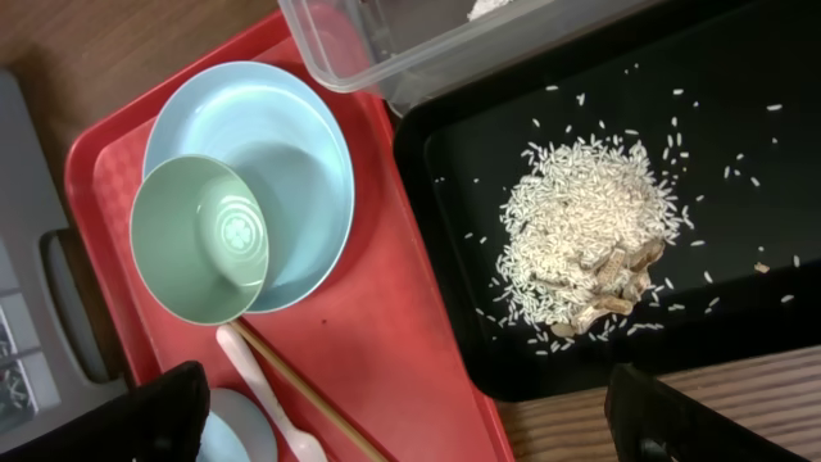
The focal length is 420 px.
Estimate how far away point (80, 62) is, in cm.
36.9
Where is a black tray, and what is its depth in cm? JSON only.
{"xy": [731, 51], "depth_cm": 23.0}
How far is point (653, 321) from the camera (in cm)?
25.6
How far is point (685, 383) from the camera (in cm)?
25.7
